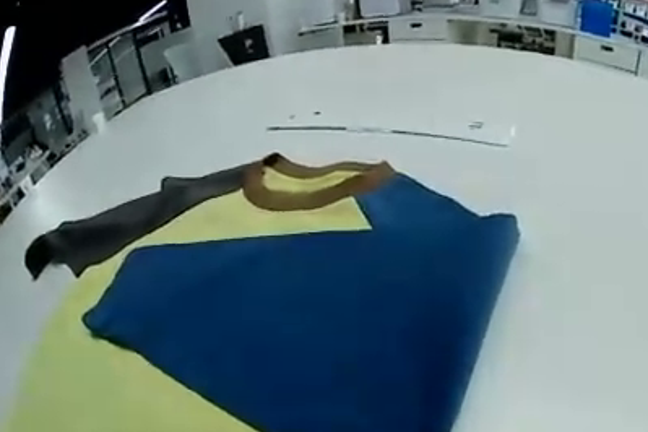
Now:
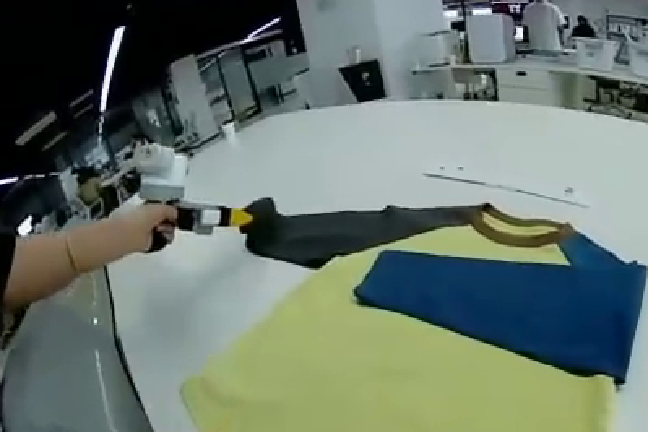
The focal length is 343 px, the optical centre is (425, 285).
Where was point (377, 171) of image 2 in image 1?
[213, 137]
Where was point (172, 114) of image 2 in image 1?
[65, 113]
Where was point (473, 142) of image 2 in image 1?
[342, 84]
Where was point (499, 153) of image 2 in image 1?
[373, 92]
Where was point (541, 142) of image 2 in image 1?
[432, 75]
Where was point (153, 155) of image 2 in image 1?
moved
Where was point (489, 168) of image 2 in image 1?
[356, 109]
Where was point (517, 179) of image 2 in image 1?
[393, 118]
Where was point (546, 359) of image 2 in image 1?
out of view
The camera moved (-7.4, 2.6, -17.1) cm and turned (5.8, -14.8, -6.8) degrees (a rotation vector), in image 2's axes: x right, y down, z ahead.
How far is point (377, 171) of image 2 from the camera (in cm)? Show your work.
In image 1: (213, 137)
Lens distortion: too large to triangulate
Estimated depth: about 64.5 cm
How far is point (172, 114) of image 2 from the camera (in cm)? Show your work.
In image 1: (65, 113)
Lens distortion: too large to triangulate
Estimated depth: about 419.4 cm
